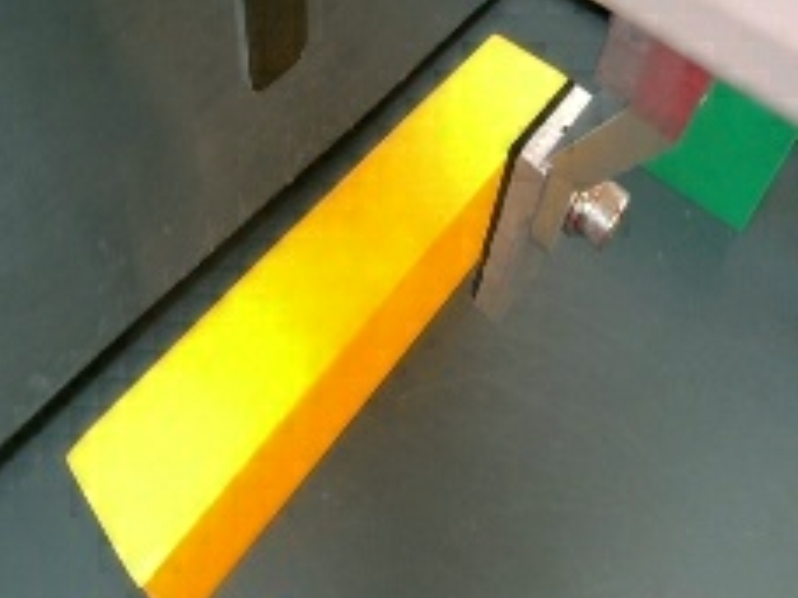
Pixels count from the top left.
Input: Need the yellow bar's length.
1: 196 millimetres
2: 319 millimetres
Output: 1
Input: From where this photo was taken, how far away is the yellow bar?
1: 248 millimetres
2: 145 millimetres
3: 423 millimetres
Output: 2
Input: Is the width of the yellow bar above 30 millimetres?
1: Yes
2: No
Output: 1
